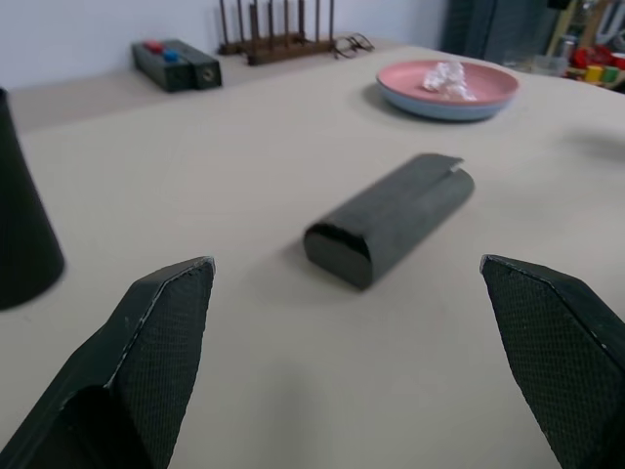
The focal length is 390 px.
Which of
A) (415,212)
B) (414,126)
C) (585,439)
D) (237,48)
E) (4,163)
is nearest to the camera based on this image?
(585,439)

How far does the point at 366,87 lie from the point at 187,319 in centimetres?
57.7

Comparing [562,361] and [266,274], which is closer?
[562,361]

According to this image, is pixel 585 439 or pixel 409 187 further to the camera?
pixel 409 187

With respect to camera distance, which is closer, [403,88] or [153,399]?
[153,399]

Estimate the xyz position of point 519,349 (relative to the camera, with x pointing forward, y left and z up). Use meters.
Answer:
(0.083, -0.045, -0.025)

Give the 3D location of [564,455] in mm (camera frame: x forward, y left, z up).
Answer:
(68, -45, -39)

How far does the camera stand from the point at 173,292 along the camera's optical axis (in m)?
0.076

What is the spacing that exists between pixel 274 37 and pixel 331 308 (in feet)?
2.344

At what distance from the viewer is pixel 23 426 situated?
0.052 metres

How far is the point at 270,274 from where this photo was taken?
256 mm

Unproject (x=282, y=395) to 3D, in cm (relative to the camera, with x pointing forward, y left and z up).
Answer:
(18.5, 1.5, -7.6)

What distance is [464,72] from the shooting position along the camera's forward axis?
23.53 inches

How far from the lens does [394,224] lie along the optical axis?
0.852ft

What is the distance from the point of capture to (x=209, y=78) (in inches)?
22.49

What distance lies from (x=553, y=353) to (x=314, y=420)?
13.0 centimetres

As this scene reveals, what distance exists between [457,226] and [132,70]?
2.027 ft

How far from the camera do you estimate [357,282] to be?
0.814 ft

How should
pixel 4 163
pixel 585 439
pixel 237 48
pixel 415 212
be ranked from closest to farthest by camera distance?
pixel 585 439, pixel 4 163, pixel 415 212, pixel 237 48

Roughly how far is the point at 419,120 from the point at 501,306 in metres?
0.447

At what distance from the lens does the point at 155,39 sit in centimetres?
66.4

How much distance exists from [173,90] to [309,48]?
30.7 cm

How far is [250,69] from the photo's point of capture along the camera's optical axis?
0.664m
